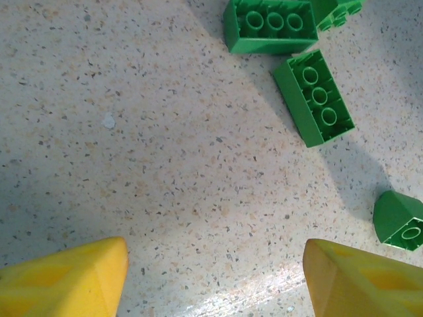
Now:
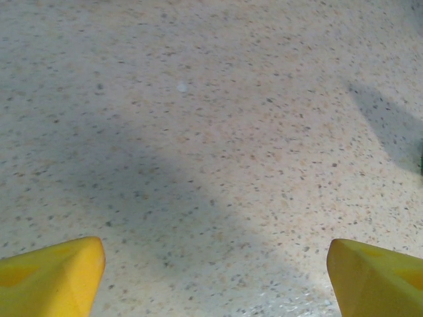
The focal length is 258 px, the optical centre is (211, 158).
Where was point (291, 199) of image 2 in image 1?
[237, 260]
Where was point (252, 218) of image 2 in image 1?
[190, 286]
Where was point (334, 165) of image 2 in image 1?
[287, 217]
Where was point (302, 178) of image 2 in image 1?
[250, 234]
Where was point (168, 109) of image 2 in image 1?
[90, 151]
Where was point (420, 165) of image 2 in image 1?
[372, 212]
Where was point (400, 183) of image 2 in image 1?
[352, 234]
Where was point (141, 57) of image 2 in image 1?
[52, 77]
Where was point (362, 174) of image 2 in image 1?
[315, 226]
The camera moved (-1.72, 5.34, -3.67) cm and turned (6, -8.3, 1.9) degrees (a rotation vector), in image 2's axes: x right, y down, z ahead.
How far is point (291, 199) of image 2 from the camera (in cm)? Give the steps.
Same point in image 1: (237, 260)
Lens distortion: small
With the camera's turn undone = (237, 260) rotated by (-6, 8.3, -1.9) degrees = (282, 294)
Parallax in y = 294 - 199 = 95 px
Pixels from centre = 294 - 158 = 136 px
Depth = (focal length * move down - pixels from centre * move ahead) / parallax = (258 * 5.34 - 136 * (-3.67)) / 95 = (1377.72 - (-499.12)) / 95 = 1876.84 / 95 = 19.8 cm
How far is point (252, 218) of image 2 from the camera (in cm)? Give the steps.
Same point in image 1: (190, 286)
Lens distortion: small
With the camera's turn undone = (190, 286) rotated by (-6, 8.3, -1.9) degrees = (232, 322)
Parallax in y = 322 - 218 = 104 px
Pixels from centre = 322 - 158 = 164 px
Depth = (focal length * move down - pixels from centre * move ahead) / parallax = (258 * 5.34 - 164 * (-3.67)) / 104 = (1377.72 - (-601.88)) / 104 = 1979.6 / 104 = 19.0 cm
